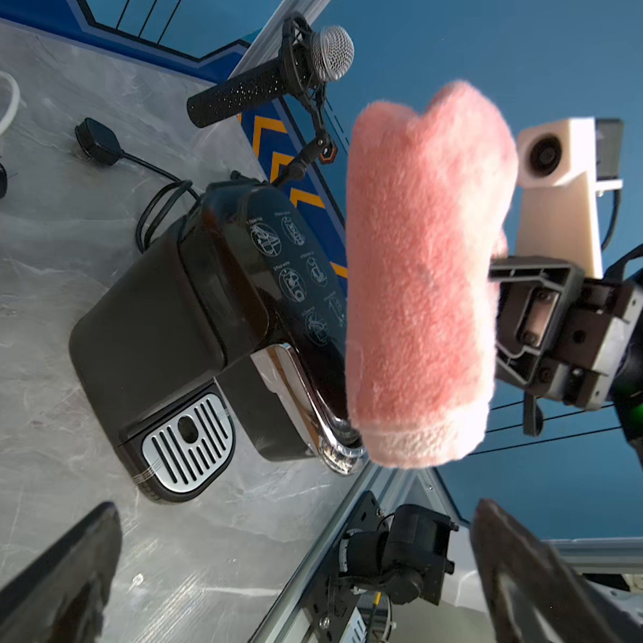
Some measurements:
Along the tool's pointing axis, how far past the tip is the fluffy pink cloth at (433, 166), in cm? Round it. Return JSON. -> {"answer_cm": 7}
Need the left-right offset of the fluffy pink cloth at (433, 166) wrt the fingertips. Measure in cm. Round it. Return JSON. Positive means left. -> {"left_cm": -5}
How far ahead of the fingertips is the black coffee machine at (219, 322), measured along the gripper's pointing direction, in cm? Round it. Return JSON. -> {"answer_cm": 14}
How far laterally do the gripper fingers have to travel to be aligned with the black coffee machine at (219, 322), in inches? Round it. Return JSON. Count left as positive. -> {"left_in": 2}
